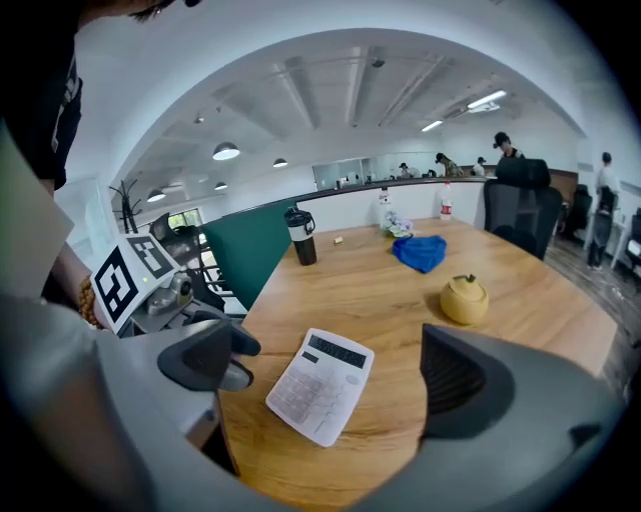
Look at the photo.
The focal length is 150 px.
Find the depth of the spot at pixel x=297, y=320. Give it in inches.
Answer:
12.9 inches
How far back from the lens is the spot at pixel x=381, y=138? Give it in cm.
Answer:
424.9 centimeters
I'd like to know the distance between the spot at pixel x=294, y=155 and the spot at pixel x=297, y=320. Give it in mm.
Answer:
5900 millimeters
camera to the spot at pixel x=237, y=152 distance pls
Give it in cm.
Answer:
227.2 centimeters
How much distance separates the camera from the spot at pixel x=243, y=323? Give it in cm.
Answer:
33.7 centimeters
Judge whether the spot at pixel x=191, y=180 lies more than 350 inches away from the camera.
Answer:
nope
